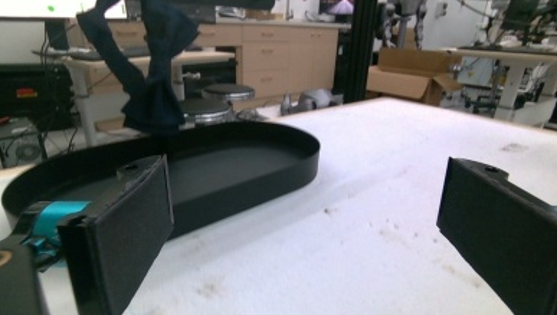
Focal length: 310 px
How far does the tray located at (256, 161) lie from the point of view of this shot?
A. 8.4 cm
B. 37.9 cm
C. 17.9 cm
B.
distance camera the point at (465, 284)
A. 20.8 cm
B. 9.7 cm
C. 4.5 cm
A.
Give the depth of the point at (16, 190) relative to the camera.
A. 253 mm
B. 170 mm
A.
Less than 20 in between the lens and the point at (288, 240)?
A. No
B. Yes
B.
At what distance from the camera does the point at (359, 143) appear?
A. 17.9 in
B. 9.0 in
A.
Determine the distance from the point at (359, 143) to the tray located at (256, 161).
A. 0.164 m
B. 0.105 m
A.
